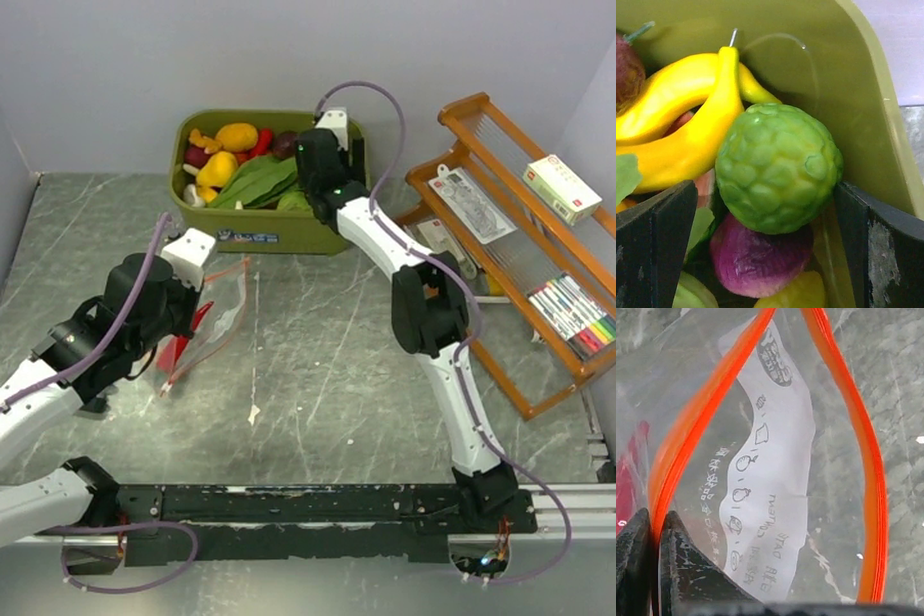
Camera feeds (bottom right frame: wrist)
Which is the closer of the two, point [667, 526] or point [834, 545]?
=> point [667, 526]
How long would a straight line from point [635, 540] to point [884, 352] be? Give it in centimetres. No need to be exact. Just the number.
=> 34
Distance of point [900, 586] from the lens? Give it in centimetres. No need to be exact. Just the number.
=> 37
Could you estimate how far point [635, 540] is from the camera? Give it in centimetres. No need to be exact. Just the number.
=> 11
